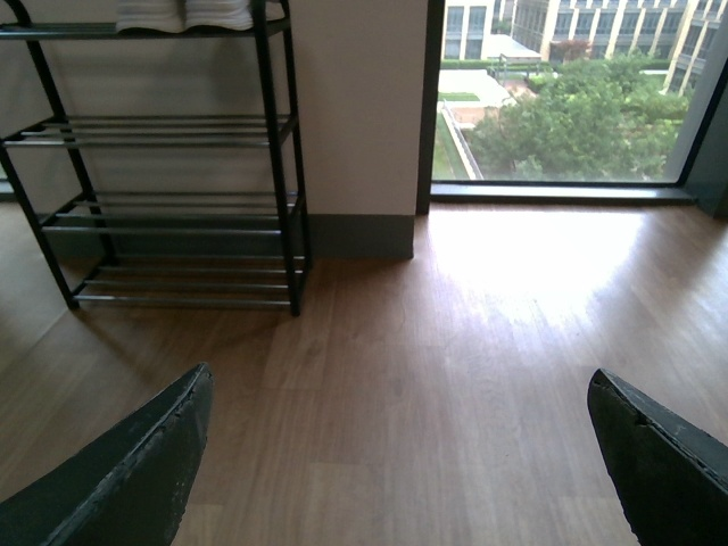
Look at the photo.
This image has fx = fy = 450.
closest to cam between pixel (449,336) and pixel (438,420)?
pixel (438,420)

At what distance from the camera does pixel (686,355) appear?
83.8 cm

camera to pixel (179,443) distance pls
8.3 cm

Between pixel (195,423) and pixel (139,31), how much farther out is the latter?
57.2 cm

